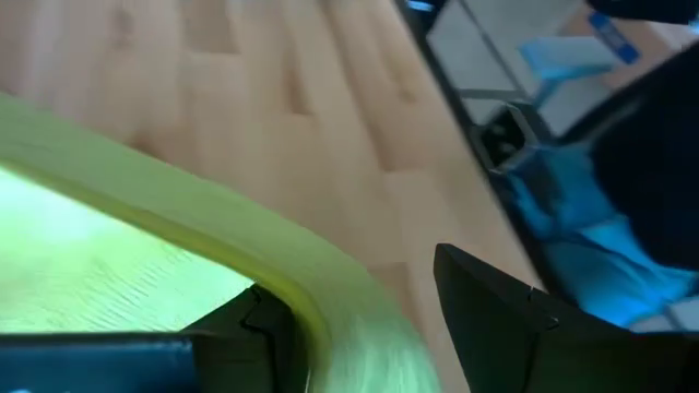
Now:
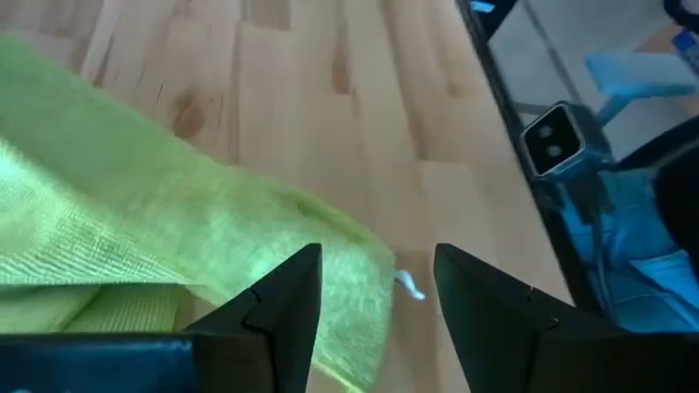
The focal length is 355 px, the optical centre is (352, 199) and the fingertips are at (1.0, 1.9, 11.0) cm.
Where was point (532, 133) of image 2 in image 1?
[486, 132]
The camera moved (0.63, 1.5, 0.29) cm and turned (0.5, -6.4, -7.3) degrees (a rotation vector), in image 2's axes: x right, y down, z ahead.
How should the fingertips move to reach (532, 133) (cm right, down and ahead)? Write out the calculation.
In image 1: (486, 132)
Lens distortion: small
Corrected for the turn = (486, 132) rotated by (-0.5, 6.4, 7.3) degrees = (541, 153)
Disparity in y = 153 − 133 = 20 px
Pixels from centre = 153 − 199 = -46 px
Depth = (focal length × move down − pixels from centre × move ahead) / disparity = (355 × 1.5 − (-46) × 0.29) / 20 = (532.5 − (-13.34)) / 20 = 545.84 / 20 = 27.3 cm
Right of the camera = (x − centre x) × depth / focal length = (532 − 352) × 27.3 / 355 = 13.8 cm
Down from the camera = (y − centre y) × depth / focal length = (133 − 199) × 27.3 / 355 = -5.1 cm
From the fingertips = (right, down, depth) − fingertips = (13.8, -5.1, 27.3) − (1.0, 1.9, 11.0) = (12.8, -7.0, 16.3) cm
Would closing now pinch that exact spot? no
